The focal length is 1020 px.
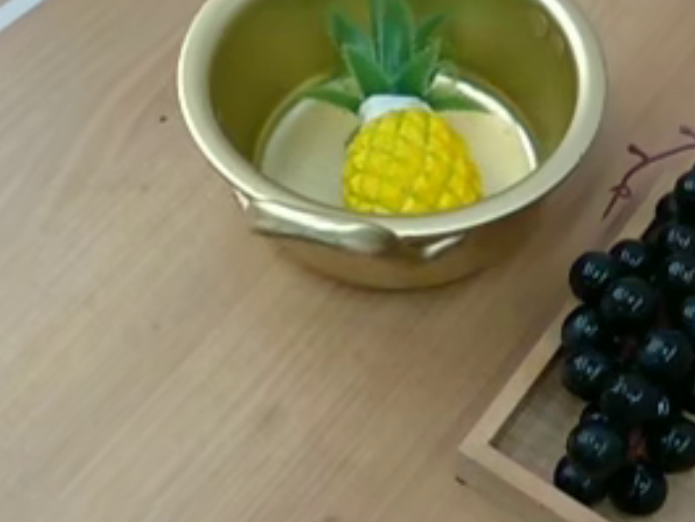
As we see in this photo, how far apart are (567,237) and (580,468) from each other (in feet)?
0.431

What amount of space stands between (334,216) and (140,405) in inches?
4.81

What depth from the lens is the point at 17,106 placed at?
50.1cm

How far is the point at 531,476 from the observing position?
35.5 cm

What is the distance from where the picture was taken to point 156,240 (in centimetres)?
45.3

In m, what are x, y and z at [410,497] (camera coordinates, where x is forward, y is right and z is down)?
(0.380, 0.024, 0.088)

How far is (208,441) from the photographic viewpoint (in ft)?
1.308

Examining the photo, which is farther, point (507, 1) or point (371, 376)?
point (507, 1)

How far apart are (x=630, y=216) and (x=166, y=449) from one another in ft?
0.719

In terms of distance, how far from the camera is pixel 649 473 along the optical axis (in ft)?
1.134

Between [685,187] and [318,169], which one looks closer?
[685,187]

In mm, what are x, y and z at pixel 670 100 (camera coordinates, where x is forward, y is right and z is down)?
(484, 157, -79)

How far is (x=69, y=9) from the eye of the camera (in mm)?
536

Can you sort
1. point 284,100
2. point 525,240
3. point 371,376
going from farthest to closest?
point 284,100, point 525,240, point 371,376

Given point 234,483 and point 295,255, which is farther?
point 295,255

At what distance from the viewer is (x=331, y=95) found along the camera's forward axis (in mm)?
473

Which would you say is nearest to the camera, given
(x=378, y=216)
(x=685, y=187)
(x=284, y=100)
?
(x=378, y=216)

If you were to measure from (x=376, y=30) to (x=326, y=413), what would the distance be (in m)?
0.171

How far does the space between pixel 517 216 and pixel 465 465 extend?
93mm

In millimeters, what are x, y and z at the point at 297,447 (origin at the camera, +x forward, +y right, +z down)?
(394, -18, 71)

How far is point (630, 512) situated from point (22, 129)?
31.9 cm

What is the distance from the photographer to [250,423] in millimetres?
402

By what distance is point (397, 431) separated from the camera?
1.298ft
